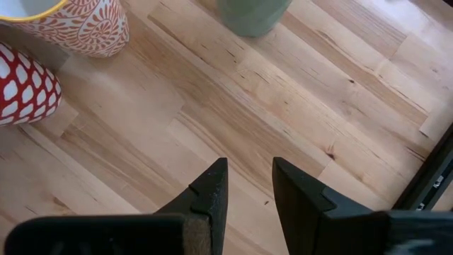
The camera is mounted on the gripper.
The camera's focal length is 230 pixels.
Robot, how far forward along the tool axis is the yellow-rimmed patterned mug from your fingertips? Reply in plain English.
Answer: Around 10.3cm forward.
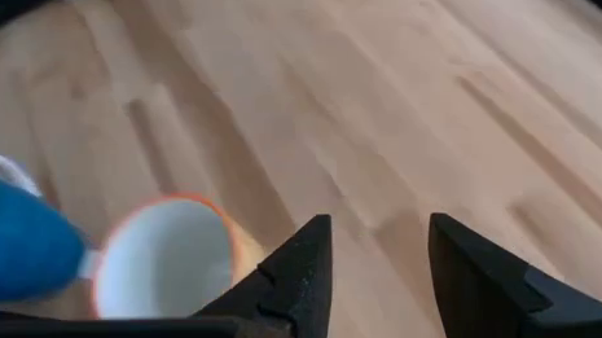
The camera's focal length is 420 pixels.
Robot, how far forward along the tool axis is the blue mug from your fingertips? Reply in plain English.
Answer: Around 13.8cm forward.
